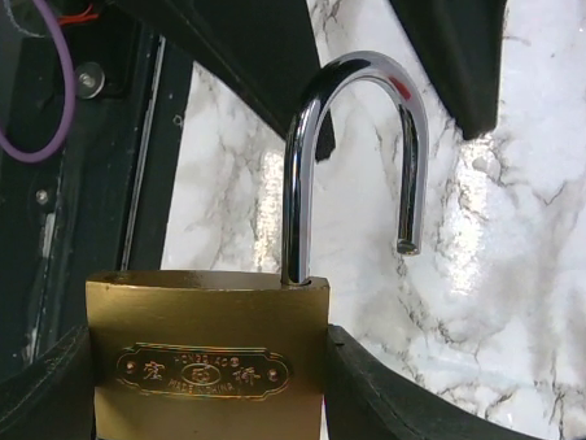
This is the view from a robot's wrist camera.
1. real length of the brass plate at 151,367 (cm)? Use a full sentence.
The estimate for the length of the brass plate at 151,367 is 4.8 centimeters.
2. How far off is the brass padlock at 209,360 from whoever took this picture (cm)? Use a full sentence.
The camera is separated from the brass padlock at 209,360 by 13.6 centimeters.
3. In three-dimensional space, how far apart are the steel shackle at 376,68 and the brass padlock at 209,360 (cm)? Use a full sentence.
distance from the steel shackle at 376,68 to the brass padlock at 209,360 is roughly 9.0 centimeters
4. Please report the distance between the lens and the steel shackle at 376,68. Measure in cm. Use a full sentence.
From where the picture was taken, the steel shackle at 376,68 is about 13.6 centimeters away.
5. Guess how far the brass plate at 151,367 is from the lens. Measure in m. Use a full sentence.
Along the camera's viewing axis, the brass plate at 151,367 is 0.139 meters out.
